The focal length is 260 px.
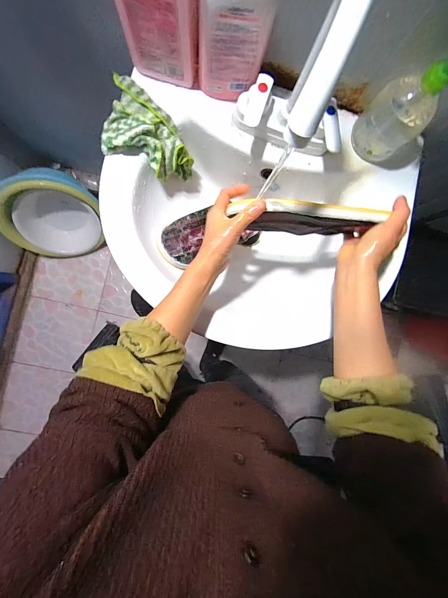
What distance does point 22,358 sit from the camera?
114.0 centimetres

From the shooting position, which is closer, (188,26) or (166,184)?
(188,26)

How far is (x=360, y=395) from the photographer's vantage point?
286mm

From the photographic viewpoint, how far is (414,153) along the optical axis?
18.74 inches

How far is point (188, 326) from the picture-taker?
1.084 feet

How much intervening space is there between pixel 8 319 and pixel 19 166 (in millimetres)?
628

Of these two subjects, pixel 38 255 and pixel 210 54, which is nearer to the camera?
pixel 210 54

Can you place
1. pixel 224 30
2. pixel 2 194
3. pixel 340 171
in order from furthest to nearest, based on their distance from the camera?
pixel 2 194 → pixel 340 171 → pixel 224 30

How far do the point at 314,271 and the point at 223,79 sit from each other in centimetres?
36.4

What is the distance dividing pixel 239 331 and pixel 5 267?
1.211m

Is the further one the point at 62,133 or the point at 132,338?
the point at 62,133

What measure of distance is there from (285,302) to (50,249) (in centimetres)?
107.1

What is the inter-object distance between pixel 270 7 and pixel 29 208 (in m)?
1.029

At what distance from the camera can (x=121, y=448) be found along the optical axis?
0.728ft

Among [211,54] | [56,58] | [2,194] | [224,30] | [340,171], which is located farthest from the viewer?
[2,194]

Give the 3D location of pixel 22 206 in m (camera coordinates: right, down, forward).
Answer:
(-0.747, -0.341, 0.947)

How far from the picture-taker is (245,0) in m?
0.288

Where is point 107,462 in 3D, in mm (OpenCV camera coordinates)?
(-94, 132, 207)

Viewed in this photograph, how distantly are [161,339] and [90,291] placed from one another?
1.045 metres

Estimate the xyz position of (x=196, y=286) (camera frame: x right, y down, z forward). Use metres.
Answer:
(-0.036, -0.017, 0.331)

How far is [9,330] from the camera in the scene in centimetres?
111.6

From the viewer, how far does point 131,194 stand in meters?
0.412

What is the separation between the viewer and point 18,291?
1.125 meters
